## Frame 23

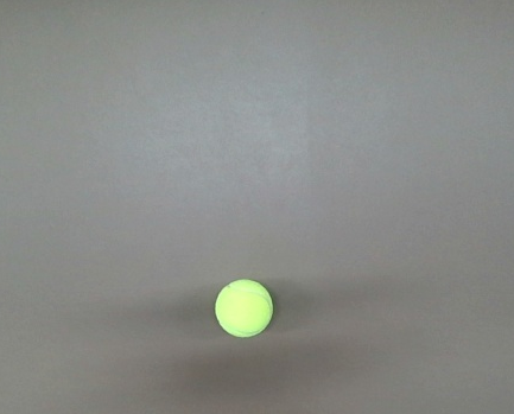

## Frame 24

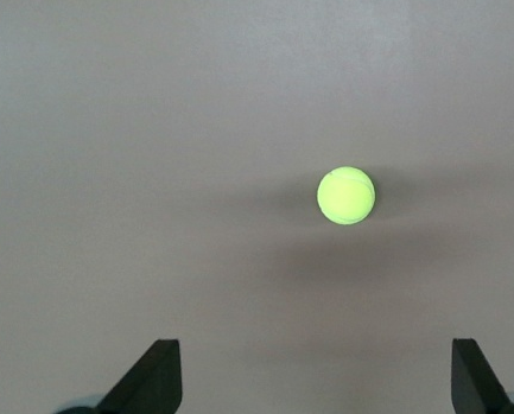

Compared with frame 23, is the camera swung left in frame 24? yes
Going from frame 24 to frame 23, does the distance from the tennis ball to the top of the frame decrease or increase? increase
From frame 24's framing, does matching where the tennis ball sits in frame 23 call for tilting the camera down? no
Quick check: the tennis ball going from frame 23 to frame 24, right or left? right
